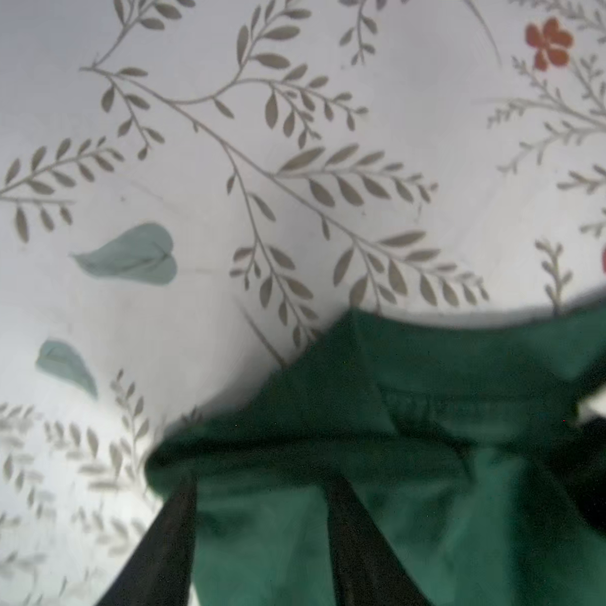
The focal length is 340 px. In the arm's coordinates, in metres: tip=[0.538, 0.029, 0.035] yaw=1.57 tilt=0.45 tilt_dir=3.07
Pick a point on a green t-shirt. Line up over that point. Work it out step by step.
Green t-shirt: at (510, 528)
Where the gripper would land: (256, 480)
Error right in the image ≈ 0.079 m
Error up in the image ≈ -0.015 m
Image right, in the arm's axes = (cos(yaw), sin(yaw)) = (cos(1.57), sin(1.57)) = (0.001, 1.000)
Image up, in the arm's axes = (-sin(yaw), cos(yaw)) = (-1.000, 0.001)
Move = error right × image right + error up × image up = 0.079 × (0.001, 1.000) + (-0.015) × (-1.000, 0.001) = (0.015, 0.079) m
New position = tip + move = (0.538, 0.029) + (0.015, 0.079) = (0.553, 0.108) m
Distance to move = √(0.015² + 0.079²) = 0.080 m
Lined up already (within 0.02 m)? 0.080 ≥ 0.02, so no
